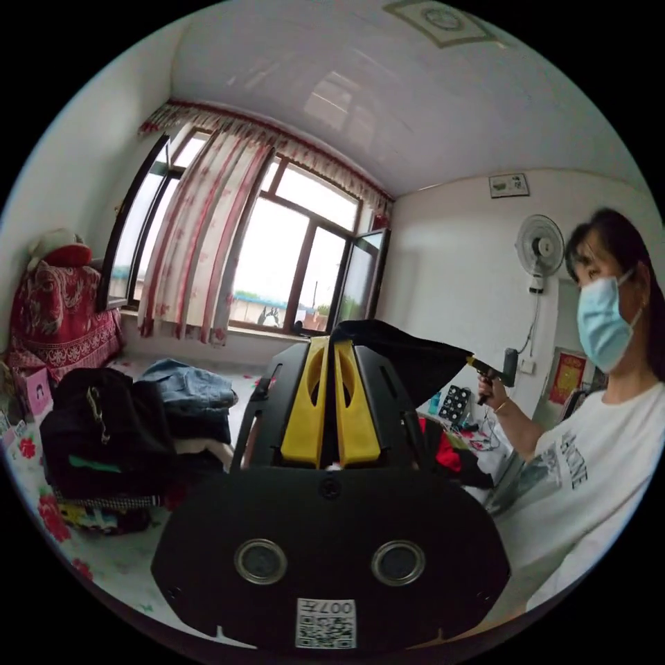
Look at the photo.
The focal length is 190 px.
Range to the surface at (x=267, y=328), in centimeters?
approx. 246.2 cm
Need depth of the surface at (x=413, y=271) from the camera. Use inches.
approx. 89.4 in
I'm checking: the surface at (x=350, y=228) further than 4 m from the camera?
no
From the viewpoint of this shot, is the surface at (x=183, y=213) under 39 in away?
no
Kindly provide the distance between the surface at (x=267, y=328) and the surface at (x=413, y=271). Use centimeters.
approx. 203.0 cm
